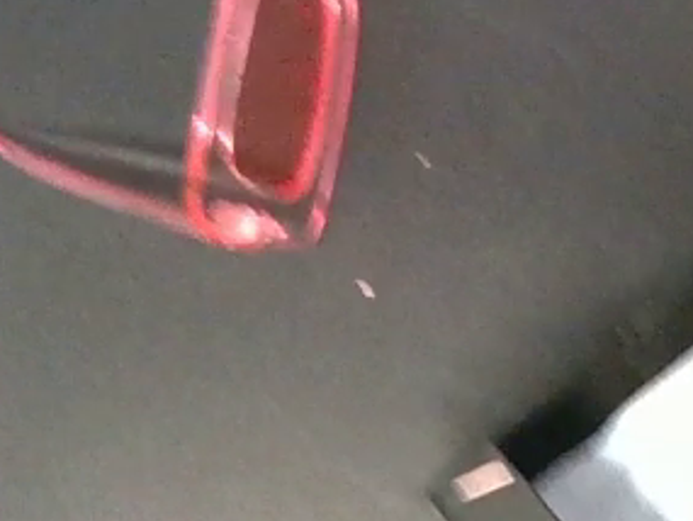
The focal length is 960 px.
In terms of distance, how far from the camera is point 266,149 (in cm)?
20.4

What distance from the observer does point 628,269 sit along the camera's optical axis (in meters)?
0.202

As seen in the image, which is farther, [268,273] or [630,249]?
[268,273]

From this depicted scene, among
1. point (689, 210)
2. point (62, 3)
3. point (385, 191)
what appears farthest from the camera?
point (62, 3)

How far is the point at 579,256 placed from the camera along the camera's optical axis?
0.206m

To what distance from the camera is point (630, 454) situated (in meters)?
0.179

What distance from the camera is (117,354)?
23.8 cm

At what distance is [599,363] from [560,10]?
0.081m

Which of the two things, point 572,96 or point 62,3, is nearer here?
point 572,96

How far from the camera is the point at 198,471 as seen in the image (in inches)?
9.00

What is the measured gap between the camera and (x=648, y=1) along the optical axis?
0.679ft

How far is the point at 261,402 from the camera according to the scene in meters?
0.225

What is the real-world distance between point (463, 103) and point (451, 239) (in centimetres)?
3.2

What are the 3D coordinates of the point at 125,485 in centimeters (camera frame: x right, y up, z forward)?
(-5.1, -5.3, 23.4)

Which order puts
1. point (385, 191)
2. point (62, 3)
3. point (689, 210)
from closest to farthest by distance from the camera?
point (689, 210)
point (385, 191)
point (62, 3)

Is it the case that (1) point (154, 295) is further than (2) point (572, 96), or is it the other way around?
(1) point (154, 295)

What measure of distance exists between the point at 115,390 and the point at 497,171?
0.105m

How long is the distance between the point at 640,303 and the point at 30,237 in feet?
0.490

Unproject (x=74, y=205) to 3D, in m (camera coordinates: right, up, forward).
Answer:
(-0.065, 0.013, 0.246)

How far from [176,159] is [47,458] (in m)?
0.078

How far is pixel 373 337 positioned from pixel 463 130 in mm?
51

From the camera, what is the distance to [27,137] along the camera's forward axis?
0.253 meters

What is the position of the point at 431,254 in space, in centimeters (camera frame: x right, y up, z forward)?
(2.0, 0.1, 21.6)
